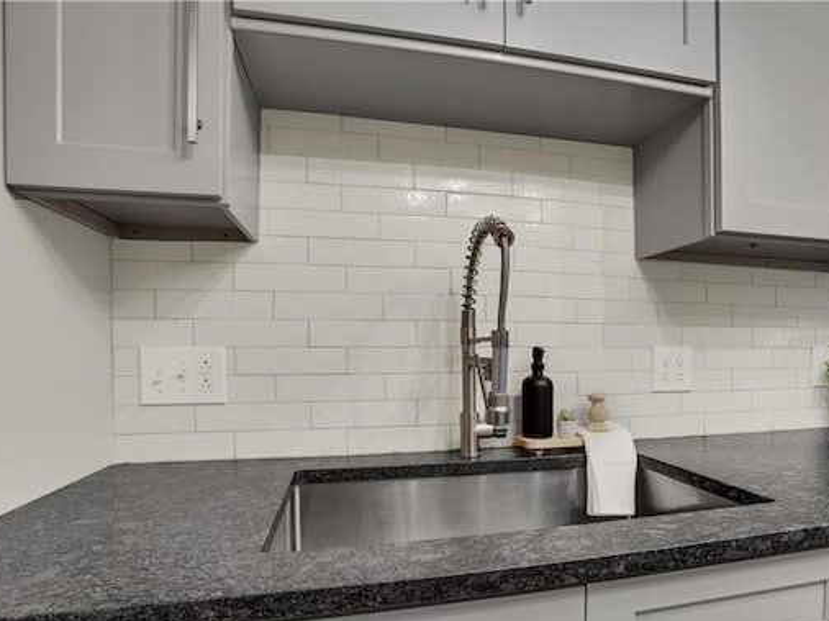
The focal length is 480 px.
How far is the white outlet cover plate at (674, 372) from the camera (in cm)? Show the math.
Edges: (672, 346), (672, 392)
Actual size ≈ 13.1 cm
Size in pixels = 392 - 346 = 46 px
Depth = focal length · actual size / size in pixels = 480 · 13.1 / 46 = 136.7 cm
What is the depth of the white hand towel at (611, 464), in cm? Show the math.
Edges: (610, 423), (618, 517)
Actual size ≈ 21.4 cm
Size in pixels = √((618 - 610)² + (517 - 423)²) = 94 px
Depth = focal length · actual size / size in pixels = 480 · 21.4 / 94 = 109.3 cm
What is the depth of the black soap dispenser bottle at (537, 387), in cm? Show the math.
Edges: (537, 346), (537, 439)
Actual size ≈ 22.9 cm
Size in pixels = 439 - 346 = 93 px
Depth = focal length · actual size / size in pixels = 480 · 22.9 / 93 = 118.2 cm
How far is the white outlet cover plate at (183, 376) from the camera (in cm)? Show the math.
Edges: (139, 376), (227, 376)
Actual size ≈ 19.3 cm
Size in pixels = 227 - 139 = 88 px
Depth = focal length · actual size / size in pixels = 480 · 19.3 / 88 = 105.3 cm
